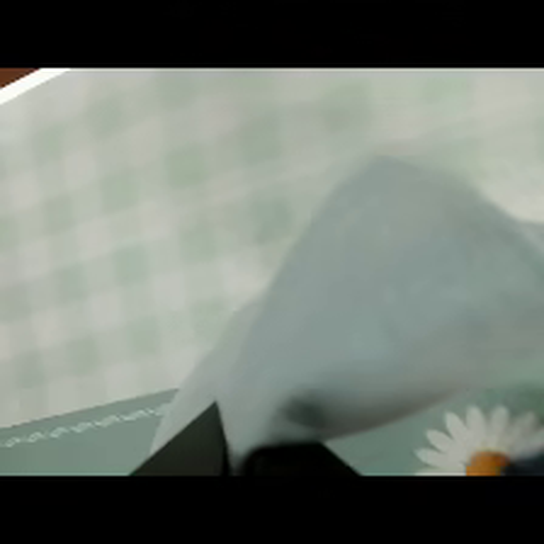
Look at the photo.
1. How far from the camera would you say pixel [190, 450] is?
~14.5 centimetres
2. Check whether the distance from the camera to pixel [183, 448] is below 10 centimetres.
No
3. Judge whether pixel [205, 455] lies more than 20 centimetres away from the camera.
No
